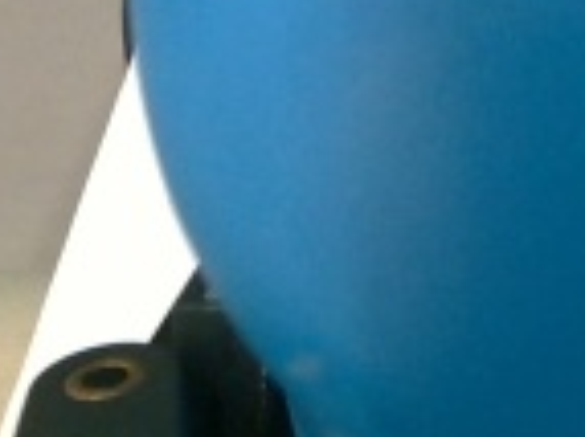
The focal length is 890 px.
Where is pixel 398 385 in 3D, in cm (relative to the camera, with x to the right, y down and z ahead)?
(0.7, 1.1, 5.7)

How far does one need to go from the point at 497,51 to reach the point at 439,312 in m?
0.017

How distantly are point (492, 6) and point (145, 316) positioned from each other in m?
0.225

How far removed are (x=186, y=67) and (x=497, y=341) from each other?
0.088ft

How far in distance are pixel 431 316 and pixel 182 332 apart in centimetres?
4.6

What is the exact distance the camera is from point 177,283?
268 millimetres

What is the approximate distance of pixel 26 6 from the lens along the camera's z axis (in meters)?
1.304

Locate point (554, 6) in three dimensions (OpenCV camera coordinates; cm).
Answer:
(1.4, -1.2, 4.7)

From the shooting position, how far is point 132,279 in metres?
0.271

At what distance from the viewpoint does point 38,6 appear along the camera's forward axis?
4.269 feet

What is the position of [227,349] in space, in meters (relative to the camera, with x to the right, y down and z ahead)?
(-0.006, 0.013, 0.094)

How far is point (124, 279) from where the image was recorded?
0.271 m

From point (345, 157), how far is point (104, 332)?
21.9 centimetres

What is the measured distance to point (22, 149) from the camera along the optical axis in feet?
3.843

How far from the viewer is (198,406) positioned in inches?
3.45

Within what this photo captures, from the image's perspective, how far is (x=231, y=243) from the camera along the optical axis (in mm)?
62

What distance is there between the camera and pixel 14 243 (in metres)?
1.102
